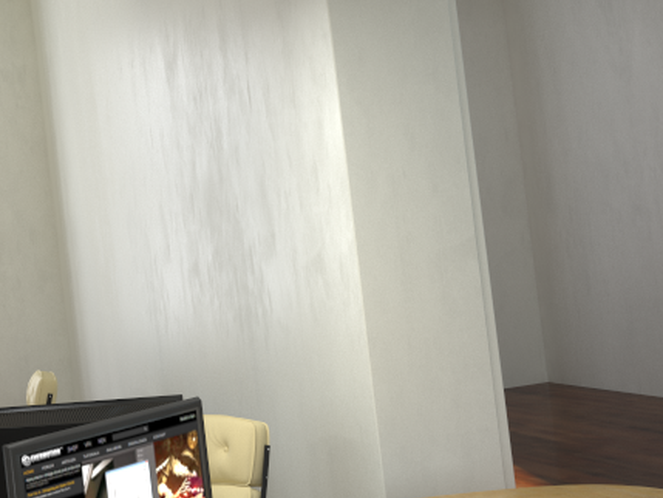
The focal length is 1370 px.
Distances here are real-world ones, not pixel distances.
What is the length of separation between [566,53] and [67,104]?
469cm

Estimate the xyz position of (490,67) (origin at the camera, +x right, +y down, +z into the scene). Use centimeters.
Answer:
(154, -178, 1370)

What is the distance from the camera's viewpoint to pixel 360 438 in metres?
5.84

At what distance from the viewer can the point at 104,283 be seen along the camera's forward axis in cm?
1037

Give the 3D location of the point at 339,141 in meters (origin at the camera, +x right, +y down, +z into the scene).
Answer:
(0.03, -0.44, 5.69)

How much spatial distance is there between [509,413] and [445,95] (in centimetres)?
657

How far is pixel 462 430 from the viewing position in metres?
5.81

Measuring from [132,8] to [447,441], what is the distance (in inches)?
160

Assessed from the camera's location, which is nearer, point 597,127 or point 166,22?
point 166,22

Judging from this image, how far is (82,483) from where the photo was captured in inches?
144

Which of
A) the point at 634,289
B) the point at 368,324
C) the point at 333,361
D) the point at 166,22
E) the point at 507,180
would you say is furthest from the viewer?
the point at 507,180

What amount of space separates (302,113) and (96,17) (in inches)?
159

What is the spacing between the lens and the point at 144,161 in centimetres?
878

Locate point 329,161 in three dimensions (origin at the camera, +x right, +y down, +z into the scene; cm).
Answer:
(-1, -37, 581)

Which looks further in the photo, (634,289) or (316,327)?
(634,289)

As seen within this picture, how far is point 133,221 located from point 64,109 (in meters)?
2.28

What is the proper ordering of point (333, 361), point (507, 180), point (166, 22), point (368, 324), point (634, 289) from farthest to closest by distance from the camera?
1. point (507, 180)
2. point (634, 289)
3. point (166, 22)
4. point (333, 361)
5. point (368, 324)

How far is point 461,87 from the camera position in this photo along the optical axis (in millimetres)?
5862

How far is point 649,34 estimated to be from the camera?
38.2ft

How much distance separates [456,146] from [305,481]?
182 centimetres

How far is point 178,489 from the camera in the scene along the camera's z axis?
157 inches

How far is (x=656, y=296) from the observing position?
12.0m
